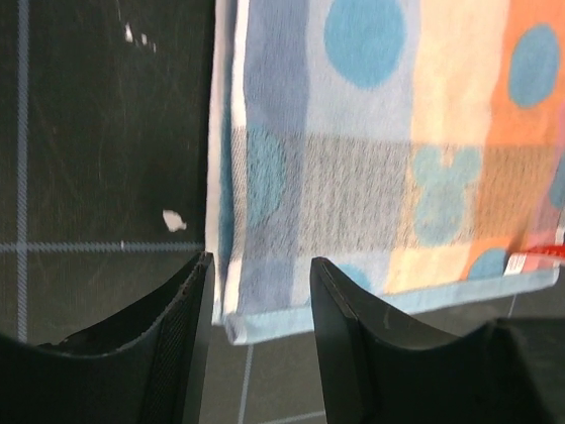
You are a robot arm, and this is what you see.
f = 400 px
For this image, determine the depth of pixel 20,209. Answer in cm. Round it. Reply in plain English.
15 centimeters, roughly.
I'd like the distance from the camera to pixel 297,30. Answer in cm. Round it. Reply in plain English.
It's roughly 17 centimeters from the lens.
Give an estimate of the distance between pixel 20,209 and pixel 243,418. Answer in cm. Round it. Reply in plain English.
Somewhere around 15 centimeters.
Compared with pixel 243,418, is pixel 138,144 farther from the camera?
no
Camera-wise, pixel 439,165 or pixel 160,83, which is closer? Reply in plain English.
Pixel 160,83 is the nearer one.
